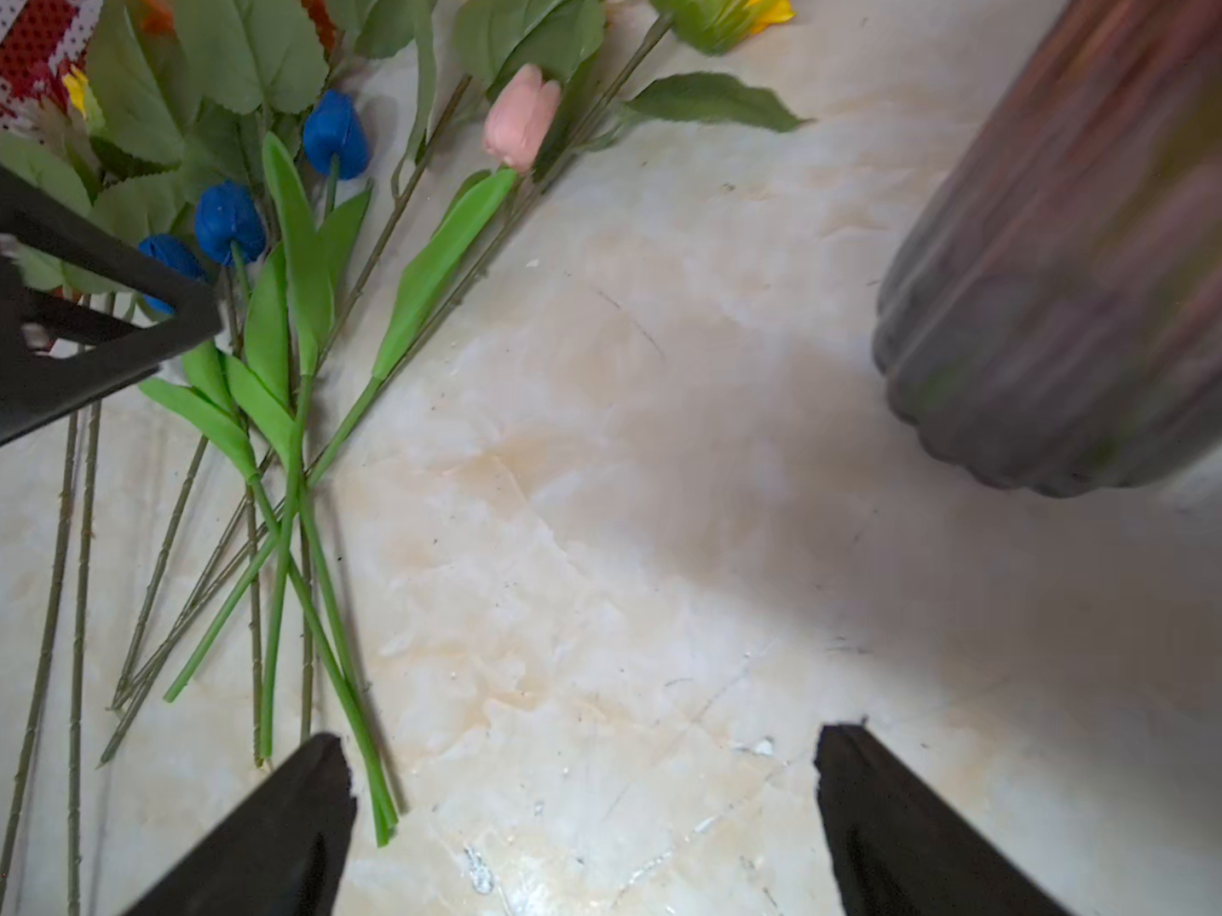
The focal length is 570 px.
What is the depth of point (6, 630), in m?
0.333
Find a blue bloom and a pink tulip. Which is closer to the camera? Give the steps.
Blue bloom: pixel (331, 135), depth: about 31.8 cm
Pink tulip: pixel (525, 107), depth: about 27.7 cm
Compare the depths: 27.7 < 31.8
Closer to the camera: pink tulip
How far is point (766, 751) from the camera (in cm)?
20.3
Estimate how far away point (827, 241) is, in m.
0.246
